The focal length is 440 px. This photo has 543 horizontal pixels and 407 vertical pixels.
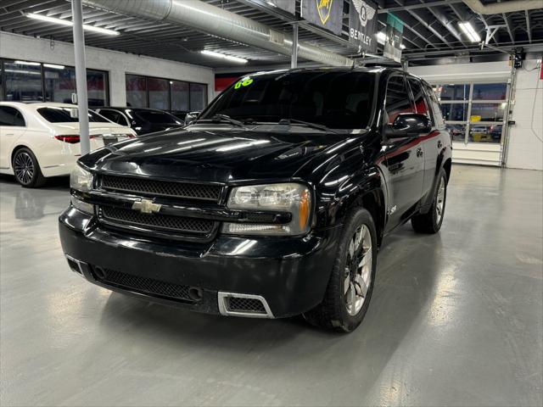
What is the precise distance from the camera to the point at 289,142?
7.61 feet

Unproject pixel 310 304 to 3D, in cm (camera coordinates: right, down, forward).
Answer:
(18, 46, 199)

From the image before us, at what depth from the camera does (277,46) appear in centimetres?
1020

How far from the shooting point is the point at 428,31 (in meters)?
12.7

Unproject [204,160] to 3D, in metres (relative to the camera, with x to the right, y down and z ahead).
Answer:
(-0.31, -0.20, 2.04)

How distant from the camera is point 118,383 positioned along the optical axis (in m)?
1.92

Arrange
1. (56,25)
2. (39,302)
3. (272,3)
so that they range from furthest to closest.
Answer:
(56,25), (272,3), (39,302)

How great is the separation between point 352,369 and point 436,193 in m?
2.62

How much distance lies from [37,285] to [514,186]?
359 inches

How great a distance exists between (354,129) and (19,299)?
236 centimetres

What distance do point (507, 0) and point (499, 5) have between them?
29 cm

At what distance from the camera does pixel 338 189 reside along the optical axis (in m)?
2.06

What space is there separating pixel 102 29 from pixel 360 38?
6.80m

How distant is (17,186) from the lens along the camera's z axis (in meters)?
7.35

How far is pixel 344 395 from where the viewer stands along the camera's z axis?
1857 millimetres

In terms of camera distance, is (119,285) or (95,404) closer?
(95,404)

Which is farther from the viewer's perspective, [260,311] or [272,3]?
[272,3]

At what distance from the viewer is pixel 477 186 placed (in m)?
8.98

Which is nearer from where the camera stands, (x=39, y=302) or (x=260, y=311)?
(x=260, y=311)

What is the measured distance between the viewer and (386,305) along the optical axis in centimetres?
280

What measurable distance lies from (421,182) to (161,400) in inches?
101

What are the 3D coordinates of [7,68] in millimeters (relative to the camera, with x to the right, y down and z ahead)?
(-7359, -3768, 12219)

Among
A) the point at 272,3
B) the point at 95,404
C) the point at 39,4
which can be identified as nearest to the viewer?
the point at 95,404
